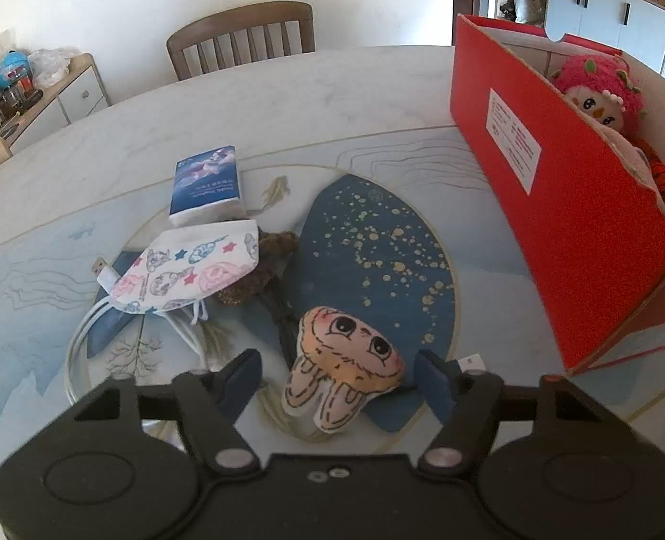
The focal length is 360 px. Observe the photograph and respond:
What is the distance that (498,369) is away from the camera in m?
0.152

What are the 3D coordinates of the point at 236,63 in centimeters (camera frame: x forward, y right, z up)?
(89.4, -28.9, 61.0)

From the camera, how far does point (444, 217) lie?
8.57 inches

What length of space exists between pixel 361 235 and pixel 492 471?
0.174 meters

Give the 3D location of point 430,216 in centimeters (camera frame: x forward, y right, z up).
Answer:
(22.0, 6.2, 3.4)

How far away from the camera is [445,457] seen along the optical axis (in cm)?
5.9

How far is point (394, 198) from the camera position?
233 millimetres

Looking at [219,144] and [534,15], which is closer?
[219,144]

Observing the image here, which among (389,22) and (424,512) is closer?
(424,512)

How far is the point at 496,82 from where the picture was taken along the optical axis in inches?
7.15

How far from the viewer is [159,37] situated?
839mm

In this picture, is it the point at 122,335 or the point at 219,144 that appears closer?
the point at 122,335

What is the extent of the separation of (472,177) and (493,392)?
19.8 centimetres

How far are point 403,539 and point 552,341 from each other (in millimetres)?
155

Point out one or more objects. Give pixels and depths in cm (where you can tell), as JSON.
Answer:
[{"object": "table", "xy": [371, 92], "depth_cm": 34.4}, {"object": "printed face mask", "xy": [191, 267], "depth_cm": 17.6}, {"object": "white USB cable", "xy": [79, 344]}, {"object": "wooden chair", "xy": [240, 18], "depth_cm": 79.5}, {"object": "blue speckled mat", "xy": [376, 244], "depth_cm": 20.9}, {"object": "blue tissue pack", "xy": [208, 182], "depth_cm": 22.3}]

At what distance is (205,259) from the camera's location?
0.581 feet

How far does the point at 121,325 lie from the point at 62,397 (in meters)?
0.063

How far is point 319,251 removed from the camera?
0.210 metres
